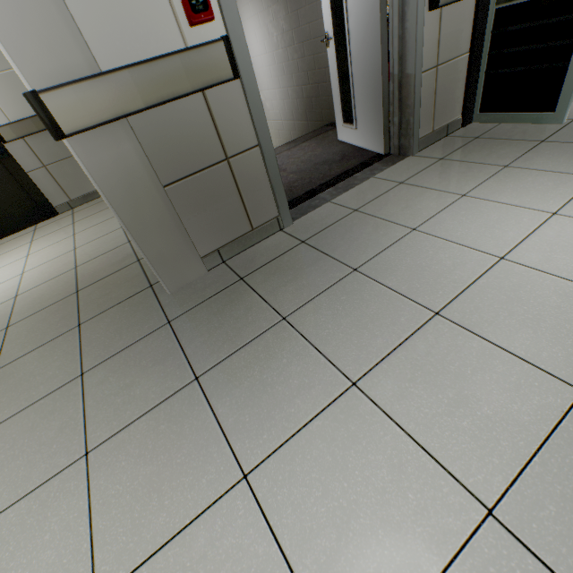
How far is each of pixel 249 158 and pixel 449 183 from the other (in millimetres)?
1453

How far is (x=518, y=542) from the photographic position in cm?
70

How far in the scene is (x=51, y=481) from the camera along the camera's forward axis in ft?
3.67

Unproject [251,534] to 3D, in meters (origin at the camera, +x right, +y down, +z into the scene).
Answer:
(-0.10, 0.73, 0.84)

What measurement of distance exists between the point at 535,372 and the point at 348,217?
1420 millimetres

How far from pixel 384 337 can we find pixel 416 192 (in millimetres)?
1369

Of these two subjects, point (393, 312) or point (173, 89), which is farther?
point (173, 89)

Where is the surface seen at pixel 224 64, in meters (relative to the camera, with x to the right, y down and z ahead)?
(-0.32, -1.16, 1.49)

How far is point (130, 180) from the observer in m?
1.50

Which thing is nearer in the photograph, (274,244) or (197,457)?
(197,457)

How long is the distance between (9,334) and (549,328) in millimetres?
3096

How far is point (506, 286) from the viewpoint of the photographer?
128cm

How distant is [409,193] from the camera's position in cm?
212

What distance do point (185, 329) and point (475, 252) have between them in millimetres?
1604

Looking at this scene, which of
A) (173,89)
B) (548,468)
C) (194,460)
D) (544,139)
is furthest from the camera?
(544,139)

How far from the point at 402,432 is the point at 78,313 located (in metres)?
2.14

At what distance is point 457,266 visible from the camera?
1450 mm

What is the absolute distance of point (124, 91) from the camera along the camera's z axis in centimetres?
132

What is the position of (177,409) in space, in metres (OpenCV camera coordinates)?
(-0.46, 0.52, 1.22)

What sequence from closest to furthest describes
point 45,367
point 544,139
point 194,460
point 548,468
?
point 548,468 → point 194,460 → point 45,367 → point 544,139

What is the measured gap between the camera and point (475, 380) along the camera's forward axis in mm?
1010

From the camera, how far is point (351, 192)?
237cm

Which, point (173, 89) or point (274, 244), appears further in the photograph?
point (274, 244)
